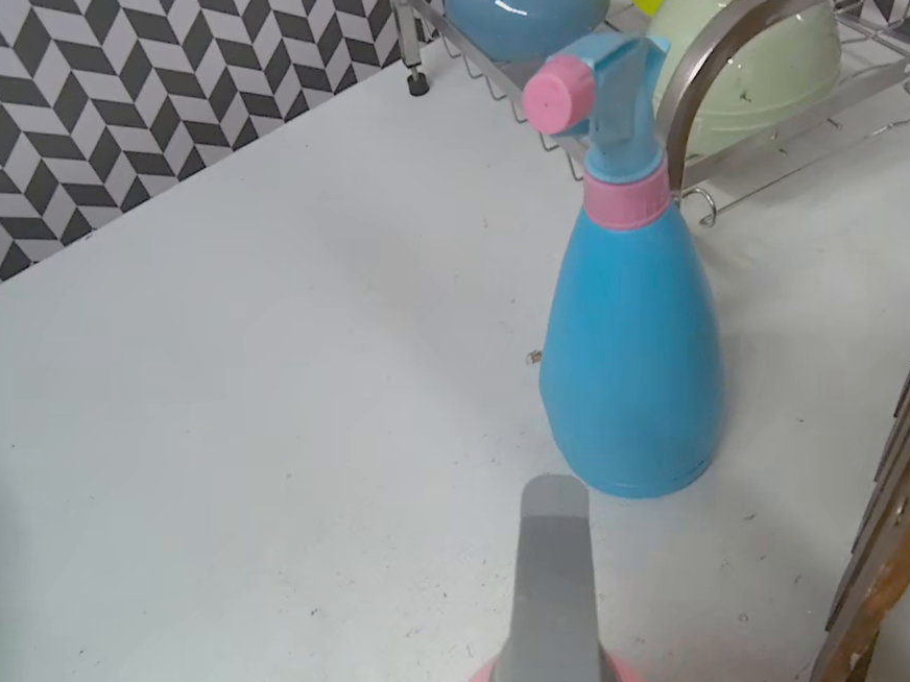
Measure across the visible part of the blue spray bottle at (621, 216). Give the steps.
True span ~ 18.1 cm
Edges: (611, 33), (638, 497)
Apparent span = sqrt((638 - 611)**2 + (497 - 33)**2) = 465 px
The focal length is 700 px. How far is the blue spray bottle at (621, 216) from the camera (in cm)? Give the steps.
Distance = focal length * true span / apparent span = 700 * 18.1 / 465 = 27.2 cm
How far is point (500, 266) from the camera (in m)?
0.442
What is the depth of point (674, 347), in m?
0.271
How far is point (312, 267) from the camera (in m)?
0.464
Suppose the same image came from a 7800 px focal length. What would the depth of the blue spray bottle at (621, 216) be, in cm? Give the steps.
Distance = focal length * true span / apparent span = 7800 * 18.1 / 465 = 303.6 cm
